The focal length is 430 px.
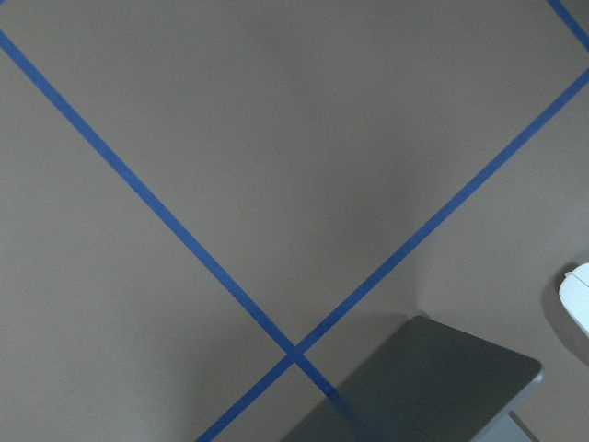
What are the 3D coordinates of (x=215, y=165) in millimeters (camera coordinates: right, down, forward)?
(-66, -48, 360)

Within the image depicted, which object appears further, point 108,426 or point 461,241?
point 461,241

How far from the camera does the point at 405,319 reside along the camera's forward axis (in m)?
0.389

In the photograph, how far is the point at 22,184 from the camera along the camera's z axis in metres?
0.336

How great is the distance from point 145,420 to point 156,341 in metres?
0.067

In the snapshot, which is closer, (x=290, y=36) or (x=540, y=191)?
(x=290, y=36)

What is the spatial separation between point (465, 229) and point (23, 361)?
39.3 cm

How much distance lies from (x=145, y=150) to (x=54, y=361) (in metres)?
0.186

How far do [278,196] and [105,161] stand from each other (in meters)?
0.144

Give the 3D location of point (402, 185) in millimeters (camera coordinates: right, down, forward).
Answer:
(97, -34, 385)

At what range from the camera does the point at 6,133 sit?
333mm

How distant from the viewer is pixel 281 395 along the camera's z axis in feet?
1.218

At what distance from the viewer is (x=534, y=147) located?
15.89 inches

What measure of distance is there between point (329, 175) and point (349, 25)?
132 mm

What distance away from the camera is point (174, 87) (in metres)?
0.352

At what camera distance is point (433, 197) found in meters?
0.390

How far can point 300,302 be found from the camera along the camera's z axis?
37.4cm

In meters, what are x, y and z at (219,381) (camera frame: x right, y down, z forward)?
(-0.064, 0.135, 0.364)

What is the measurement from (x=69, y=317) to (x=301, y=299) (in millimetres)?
190

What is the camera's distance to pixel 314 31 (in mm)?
369
